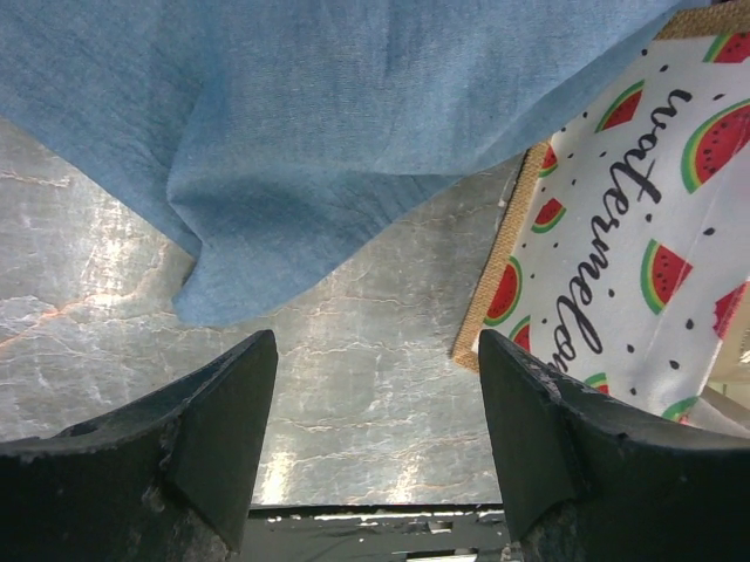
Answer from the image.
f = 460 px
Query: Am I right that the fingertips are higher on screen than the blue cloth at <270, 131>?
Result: no
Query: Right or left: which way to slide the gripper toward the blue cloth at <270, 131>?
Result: left
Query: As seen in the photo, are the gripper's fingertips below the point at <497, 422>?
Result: no
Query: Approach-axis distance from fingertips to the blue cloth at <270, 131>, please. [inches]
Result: 3.3
